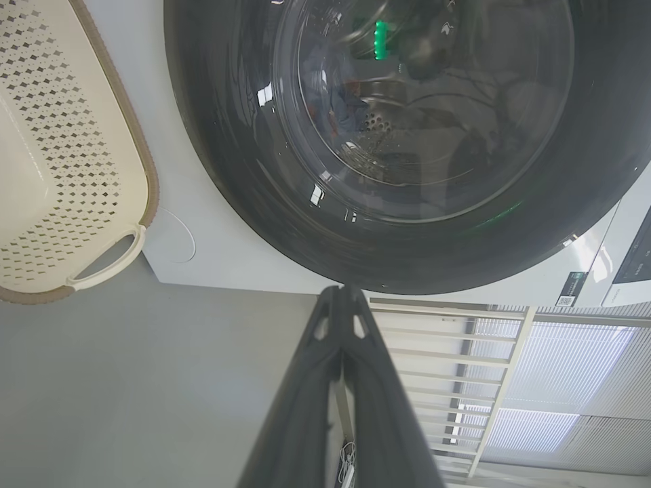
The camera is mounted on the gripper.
### What's the range from the camera to the point at [380, 131] in cm? Tell me briefly.
Close to 36.9 cm.

### Estimate how far the point at [57, 146] lies from the point at [238, 123] in the physical scene. Give it in cm. Tell me briefly.
They're about 24.2 cm apart.

### Let me know the depth of the point at [222, 363]. Give it in cm. Tell me briefly.
The depth is 81.5 cm.

### i need the depth for the point at [195, 420]
Give it in cm. Tell me briefly.
It's 71.1 cm away.

### Which one is less deep in the scene, the point at [57, 146] or the point at [498, 51]? Tell me briefly.
The closer one is the point at [498, 51].

### Please compute the straight-line distance between the point at [498, 51] and the point at [195, 420]. Give it in cm. Tell me briefly.
Just about 82.0 cm.

### Depth estimate for the point at [352, 55], please. Give it in cm. Tell me briefly.
Its depth is about 33.3 cm.

### Tell me the distance between the point at [352, 55] and the point at [222, 363]. Give it in cm. Tell me briefly.
roughly 73.5 cm

